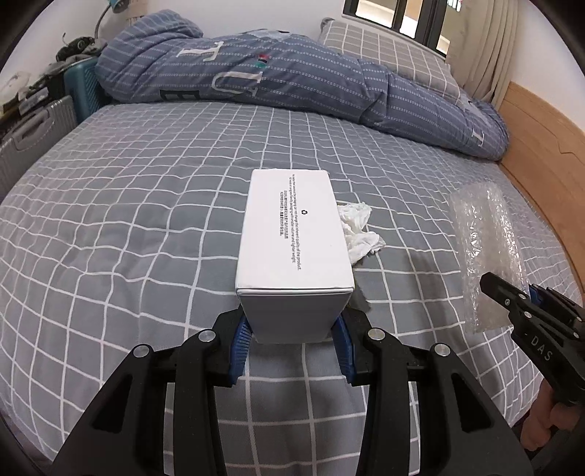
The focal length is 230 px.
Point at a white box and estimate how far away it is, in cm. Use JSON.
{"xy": [293, 275], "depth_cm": 7.4}
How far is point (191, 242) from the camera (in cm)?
21.9
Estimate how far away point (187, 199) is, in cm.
26.3
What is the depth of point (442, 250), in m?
0.280
